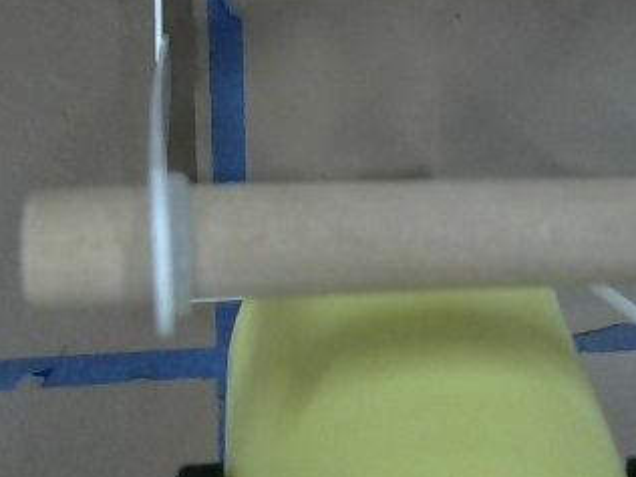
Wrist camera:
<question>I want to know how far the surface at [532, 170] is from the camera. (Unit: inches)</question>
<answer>11.4</answer>
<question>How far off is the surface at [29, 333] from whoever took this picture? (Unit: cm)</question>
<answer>28.3</answer>
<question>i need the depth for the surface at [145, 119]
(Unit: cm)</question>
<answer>26.9</answer>
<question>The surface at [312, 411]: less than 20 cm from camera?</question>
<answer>yes</answer>
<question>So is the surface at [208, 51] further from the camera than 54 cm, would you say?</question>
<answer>no</answer>
